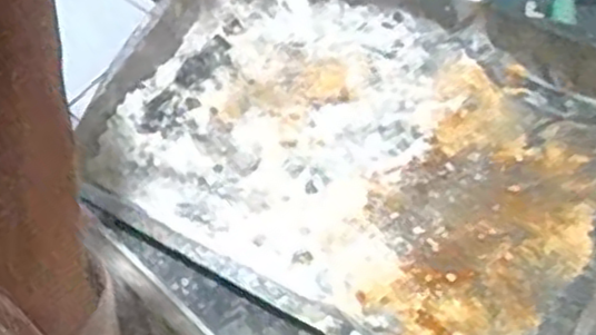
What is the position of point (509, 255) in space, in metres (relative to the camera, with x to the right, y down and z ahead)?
(0.140, 0.060, 0.545)

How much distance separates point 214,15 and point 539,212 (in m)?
0.280

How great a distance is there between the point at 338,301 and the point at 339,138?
0.425ft

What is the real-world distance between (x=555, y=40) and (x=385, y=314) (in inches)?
9.74

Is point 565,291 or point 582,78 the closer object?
point 565,291

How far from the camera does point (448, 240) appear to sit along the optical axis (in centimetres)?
54.9

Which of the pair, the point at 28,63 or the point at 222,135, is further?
the point at 222,135

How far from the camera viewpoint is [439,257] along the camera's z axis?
541mm

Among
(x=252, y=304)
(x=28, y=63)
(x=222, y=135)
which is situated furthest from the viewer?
(x=222, y=135)

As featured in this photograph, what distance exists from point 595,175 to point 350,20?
210mm

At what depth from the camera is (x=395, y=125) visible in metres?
0.596

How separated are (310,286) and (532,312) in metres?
0.142

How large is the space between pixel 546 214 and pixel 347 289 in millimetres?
152

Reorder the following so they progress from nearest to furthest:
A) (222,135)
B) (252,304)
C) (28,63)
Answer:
(28,63) < (252,304) < (222,135)

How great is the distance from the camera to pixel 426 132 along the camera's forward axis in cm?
59.4

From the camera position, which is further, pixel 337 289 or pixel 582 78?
pixel 582 78

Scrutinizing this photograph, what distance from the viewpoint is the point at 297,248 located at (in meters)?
0.529

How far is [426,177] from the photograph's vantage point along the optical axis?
57.6 centimetres

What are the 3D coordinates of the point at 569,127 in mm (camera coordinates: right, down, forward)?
(191, -27, 591)

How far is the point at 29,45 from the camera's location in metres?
0.311

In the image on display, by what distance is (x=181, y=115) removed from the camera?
0.574 m

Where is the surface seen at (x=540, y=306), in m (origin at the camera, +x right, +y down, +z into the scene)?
(0.155, 0.090, 0.524)

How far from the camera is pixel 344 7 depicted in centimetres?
63.1
